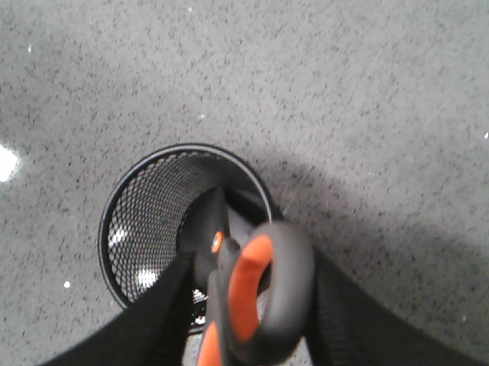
Say how far the tool tip is from the bucket at 153,213.
A. 8 cm B. 12 cm
=> B
